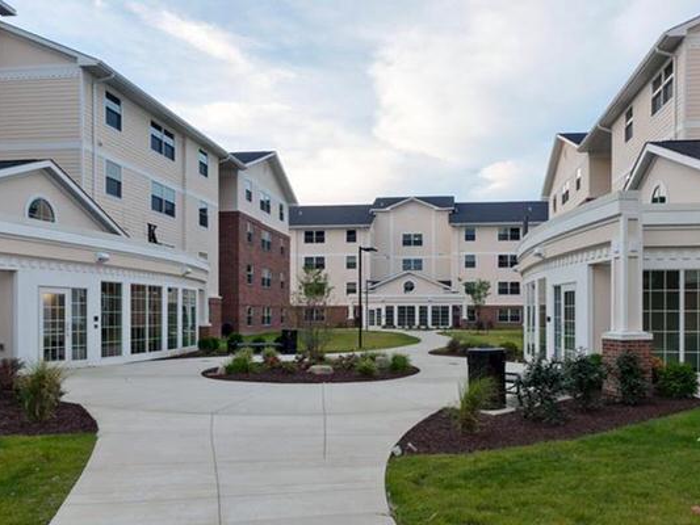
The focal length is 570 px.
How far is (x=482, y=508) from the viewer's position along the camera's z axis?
17.0ft

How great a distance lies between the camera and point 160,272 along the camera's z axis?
20.4 metres

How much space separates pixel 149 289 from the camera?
19.8 meters

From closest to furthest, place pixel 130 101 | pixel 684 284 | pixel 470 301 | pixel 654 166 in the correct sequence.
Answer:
pixel 684 284, pixel 654 166, pixel 130 101, pixel 470 301

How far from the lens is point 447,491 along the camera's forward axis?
5611 mm

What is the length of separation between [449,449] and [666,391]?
4932mm

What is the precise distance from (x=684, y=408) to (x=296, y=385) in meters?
7.50

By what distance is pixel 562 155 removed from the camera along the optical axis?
34.8 metres

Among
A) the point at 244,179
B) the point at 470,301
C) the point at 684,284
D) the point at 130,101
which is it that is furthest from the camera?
the point at 470,301

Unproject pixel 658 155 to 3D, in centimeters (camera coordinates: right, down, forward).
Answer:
(915, -318, 1703)

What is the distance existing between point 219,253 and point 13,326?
68.8ft

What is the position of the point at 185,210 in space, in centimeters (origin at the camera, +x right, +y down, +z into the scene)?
(-861, -272, 3005)

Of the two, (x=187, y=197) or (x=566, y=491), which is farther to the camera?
(x=187, y=197)

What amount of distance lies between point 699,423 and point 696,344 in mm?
3996

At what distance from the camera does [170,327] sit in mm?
21304

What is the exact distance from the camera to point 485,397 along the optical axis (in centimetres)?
794

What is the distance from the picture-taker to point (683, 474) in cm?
596

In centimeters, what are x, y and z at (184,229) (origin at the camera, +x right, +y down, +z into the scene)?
(-865, -175, 2996)

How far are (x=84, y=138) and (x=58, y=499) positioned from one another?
19454 mm

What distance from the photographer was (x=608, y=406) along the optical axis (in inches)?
370

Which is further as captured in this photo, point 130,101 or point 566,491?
point 130,101

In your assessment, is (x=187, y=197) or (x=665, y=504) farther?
(x=187, y=197)

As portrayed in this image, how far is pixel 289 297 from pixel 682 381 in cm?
3871
